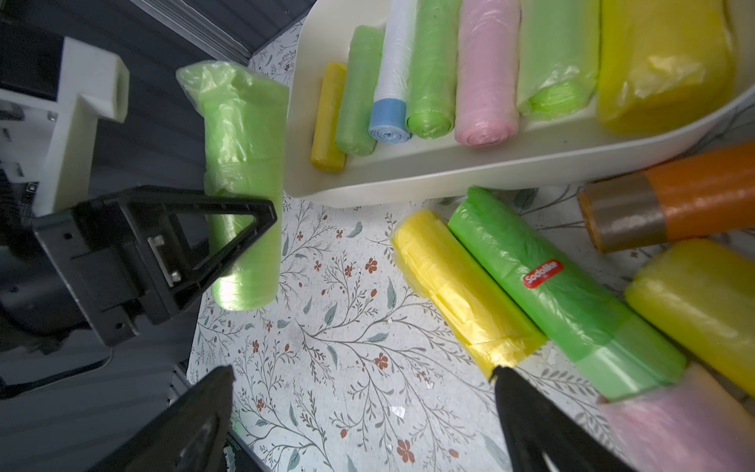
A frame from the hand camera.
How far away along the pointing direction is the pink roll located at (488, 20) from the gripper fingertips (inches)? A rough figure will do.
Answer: 8 in
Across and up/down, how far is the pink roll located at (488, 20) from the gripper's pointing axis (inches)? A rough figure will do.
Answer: right by 4 in, up by 5 in
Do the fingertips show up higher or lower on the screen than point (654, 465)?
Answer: higher
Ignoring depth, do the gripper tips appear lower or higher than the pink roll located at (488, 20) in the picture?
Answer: lower
